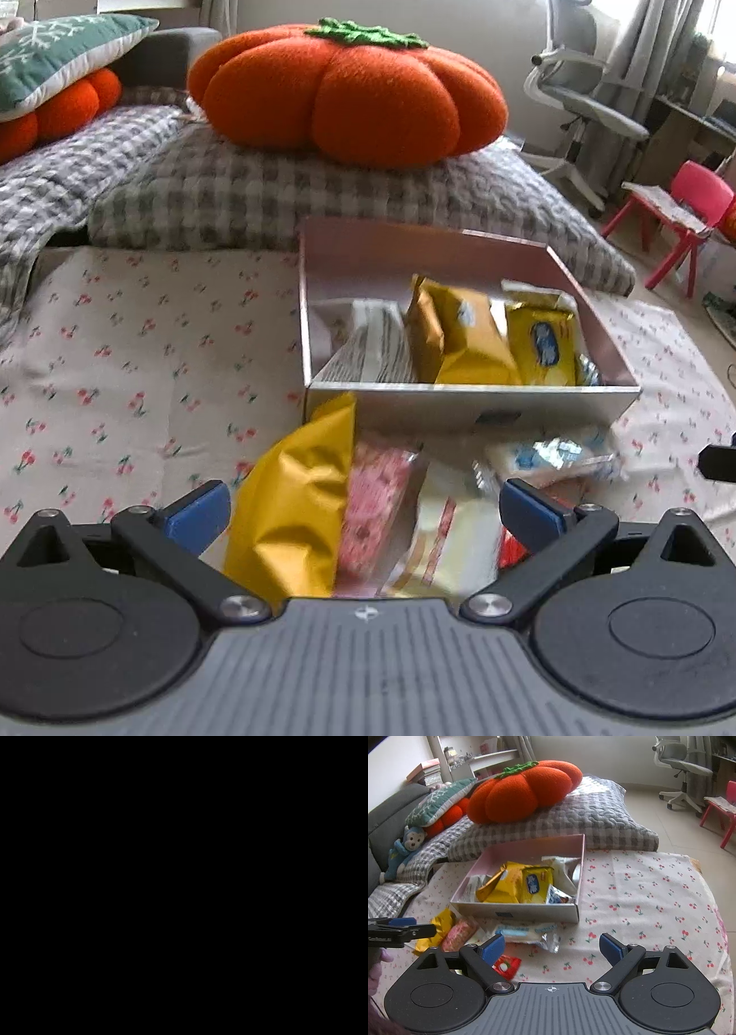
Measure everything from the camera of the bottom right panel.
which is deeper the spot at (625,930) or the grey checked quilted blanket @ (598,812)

the grey checked quilted blanket @ (598,812)

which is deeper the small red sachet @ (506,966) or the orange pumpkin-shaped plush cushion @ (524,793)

the orange pumpkin-shaped plush cushion

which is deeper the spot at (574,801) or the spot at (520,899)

the spot at (574,801)

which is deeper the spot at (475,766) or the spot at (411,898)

the spot at (475,766)

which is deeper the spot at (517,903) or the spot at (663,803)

the spot at (663,803)

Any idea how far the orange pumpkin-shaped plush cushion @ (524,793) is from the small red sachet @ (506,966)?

36.4 cm

